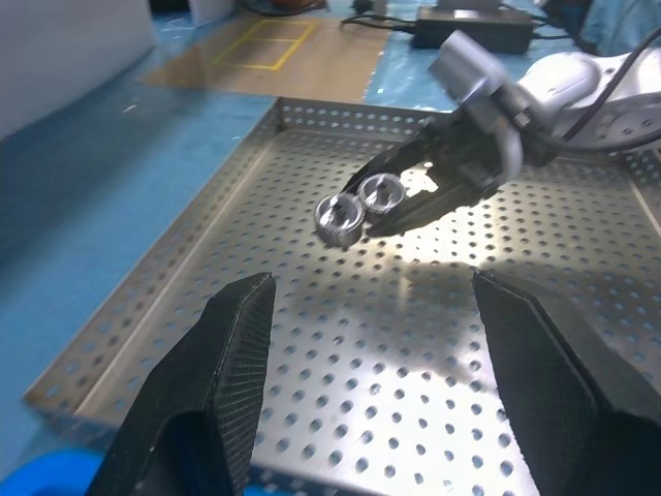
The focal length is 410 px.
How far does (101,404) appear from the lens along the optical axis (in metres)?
0.23

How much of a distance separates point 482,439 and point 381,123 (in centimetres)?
35.5

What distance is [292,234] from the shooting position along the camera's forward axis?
0.35m

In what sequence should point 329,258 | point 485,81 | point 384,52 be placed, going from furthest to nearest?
point 384,52, point 329,258, point 485,81

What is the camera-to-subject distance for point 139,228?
0.35 meters

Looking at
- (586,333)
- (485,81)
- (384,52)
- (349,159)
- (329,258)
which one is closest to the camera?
(586,333)

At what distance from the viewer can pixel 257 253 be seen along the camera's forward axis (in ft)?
1.08

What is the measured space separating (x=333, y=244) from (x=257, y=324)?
23.8 centimetres

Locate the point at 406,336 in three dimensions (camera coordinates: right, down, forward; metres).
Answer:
(0.048, 0.055, 0.264)

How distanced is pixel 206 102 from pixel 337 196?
0.34 m

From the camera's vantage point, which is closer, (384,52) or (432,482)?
(432,482)

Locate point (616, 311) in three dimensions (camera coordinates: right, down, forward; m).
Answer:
(0.191, 0.041, 0.271)

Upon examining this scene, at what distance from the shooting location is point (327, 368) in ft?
0.81

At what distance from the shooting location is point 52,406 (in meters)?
0.21

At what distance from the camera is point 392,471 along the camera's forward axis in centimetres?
20.5

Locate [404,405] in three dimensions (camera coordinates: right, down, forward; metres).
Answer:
(0.040, 0.088, 0.230)

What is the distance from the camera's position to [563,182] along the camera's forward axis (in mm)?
396

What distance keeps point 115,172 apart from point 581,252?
45.1 cm

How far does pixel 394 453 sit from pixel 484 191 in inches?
6.87

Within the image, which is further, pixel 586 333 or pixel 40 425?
pixel 40 425

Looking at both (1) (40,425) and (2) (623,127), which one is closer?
(1) (40,425)

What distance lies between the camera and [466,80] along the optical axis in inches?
10.58

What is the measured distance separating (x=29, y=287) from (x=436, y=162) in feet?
1.04
